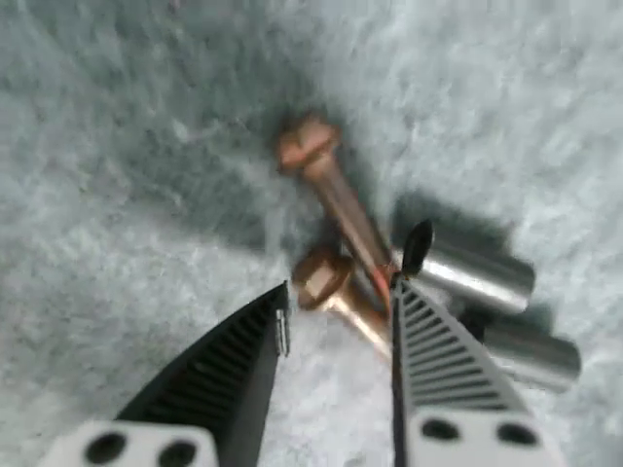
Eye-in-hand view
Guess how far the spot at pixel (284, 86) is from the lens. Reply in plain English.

Around 12.5 centimeters.

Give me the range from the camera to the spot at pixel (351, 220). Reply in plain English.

Around 12.8 centimeters.

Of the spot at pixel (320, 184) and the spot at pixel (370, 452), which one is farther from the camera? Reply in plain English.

That would be the spot at pixel (370, 452).

